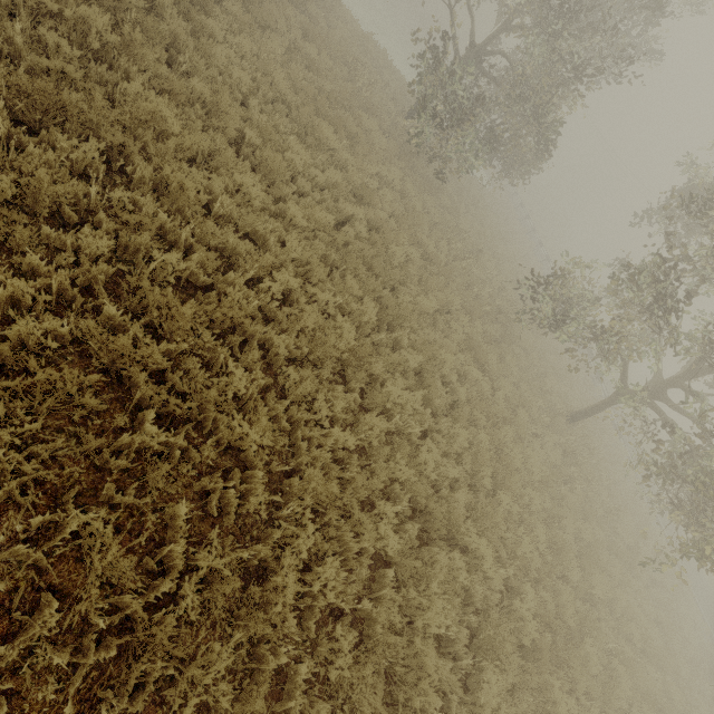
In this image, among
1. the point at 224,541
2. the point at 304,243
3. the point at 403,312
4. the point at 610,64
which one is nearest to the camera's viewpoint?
the point at 224,541

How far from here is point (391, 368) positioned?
721cm

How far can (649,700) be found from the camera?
28.2 ft

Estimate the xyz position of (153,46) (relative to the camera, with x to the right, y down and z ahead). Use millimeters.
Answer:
(-3678, -5613, 6449)

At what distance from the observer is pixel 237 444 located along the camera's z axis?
4438 millimetres

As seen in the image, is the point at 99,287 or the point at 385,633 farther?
the point at 385,633

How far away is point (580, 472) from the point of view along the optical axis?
43.6ft

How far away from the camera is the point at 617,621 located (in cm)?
962

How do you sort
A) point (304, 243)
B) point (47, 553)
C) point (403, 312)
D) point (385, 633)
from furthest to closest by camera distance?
point (403, 312) → point (304, 243) → point (385, 633) → point (47, 553)

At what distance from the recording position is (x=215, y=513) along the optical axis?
3.80 m

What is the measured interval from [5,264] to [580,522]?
1401 centimetres

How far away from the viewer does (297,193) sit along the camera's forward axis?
810 centimetres

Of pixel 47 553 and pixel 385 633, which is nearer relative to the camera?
pixel 47 553

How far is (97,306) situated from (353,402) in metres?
3.82

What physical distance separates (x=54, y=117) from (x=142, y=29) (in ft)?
11.0

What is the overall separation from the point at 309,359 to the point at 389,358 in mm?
1777

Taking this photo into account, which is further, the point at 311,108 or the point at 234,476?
the point at 311,108

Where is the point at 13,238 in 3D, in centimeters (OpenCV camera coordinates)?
(-355, -123, 369)

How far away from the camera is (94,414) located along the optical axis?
3.64 m

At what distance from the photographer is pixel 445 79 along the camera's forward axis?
13.1 meters
